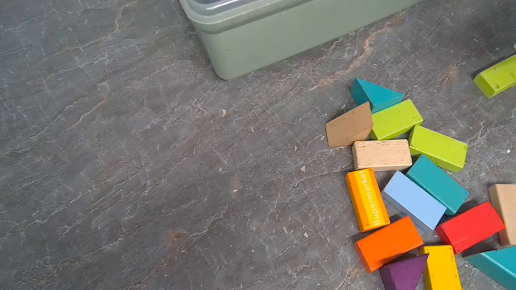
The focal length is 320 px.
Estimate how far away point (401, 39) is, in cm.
42.2
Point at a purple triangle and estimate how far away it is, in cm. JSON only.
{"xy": [403, 274], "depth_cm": 28.5}
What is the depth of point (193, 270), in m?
0.31
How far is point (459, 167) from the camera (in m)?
0.34
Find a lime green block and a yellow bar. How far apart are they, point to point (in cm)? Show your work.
Lime green block: at (447, 151), depth: about 34.7 cm
Yellow bar: at (361, 179), depth: about 33.2 cm
Offset across the image: about 10.0 cm
Depth offset = 34.7 - 33.2 = 1.5 cm
Distance = sqrt(offset across the image^2 + depth offset^2) = sqrt(10.0^2 + 1.5^2) = 10.1 cm
